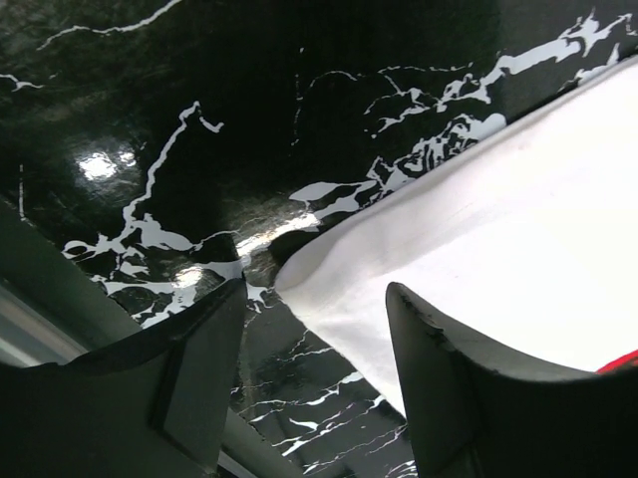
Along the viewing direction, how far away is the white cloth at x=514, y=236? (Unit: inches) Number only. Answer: 6.7
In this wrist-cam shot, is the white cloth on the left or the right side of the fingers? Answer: right
